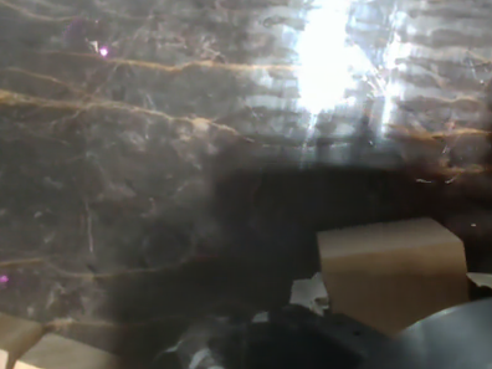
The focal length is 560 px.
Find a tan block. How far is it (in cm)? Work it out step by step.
Location: (61, 360)
Edge pixels: (21, 357), (114, 357)
Size in pixels = 114 - 21 = 93 px
Physical size ≈ 3.7 cm
Distance from the camera = focal length · physical size / size in pixels = 560 · 3.7 / 93 = 22.3 cm
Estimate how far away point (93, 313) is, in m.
0.24
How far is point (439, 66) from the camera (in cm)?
23.1
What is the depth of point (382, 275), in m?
0.17
